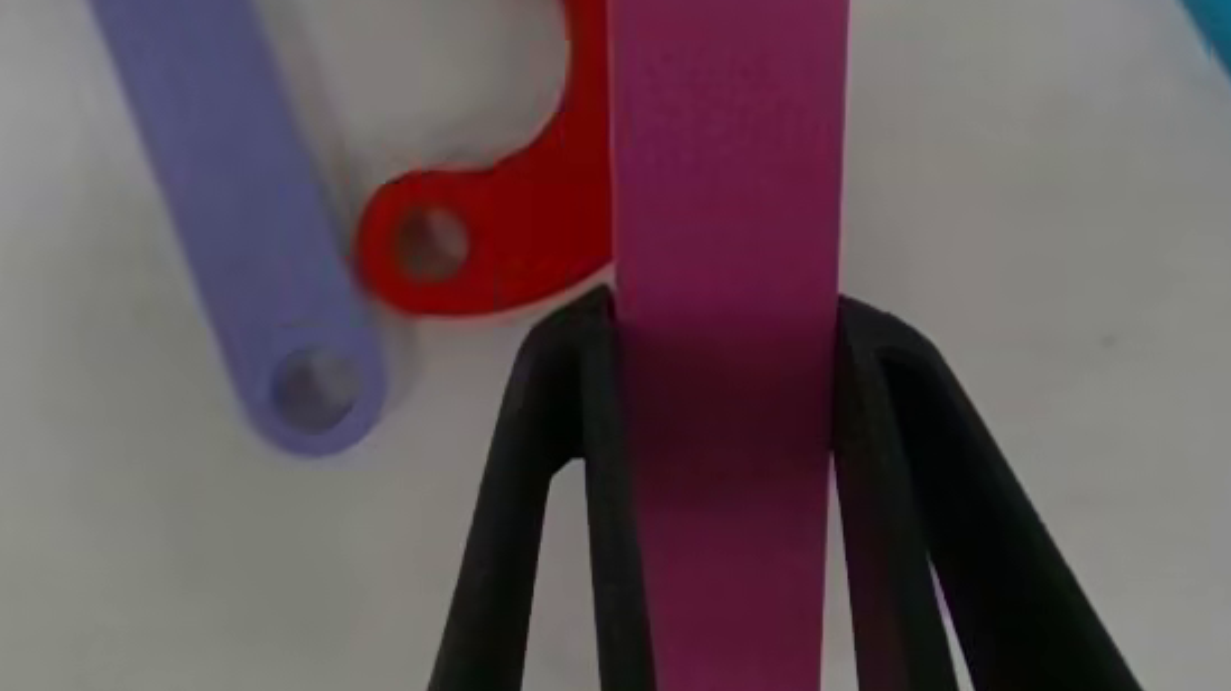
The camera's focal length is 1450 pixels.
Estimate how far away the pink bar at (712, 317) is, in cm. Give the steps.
Actual span ≈ 1.9 cm
Edges: (613, 317), (837, 317)
Apparent span = 837 - 613 = 224 px
Depth = focal length * actual span / apparent span = 1450 * 1.9 / 224 = 12.3 cm
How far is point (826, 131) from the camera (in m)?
0.116
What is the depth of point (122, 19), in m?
0.175
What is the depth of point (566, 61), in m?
0.190
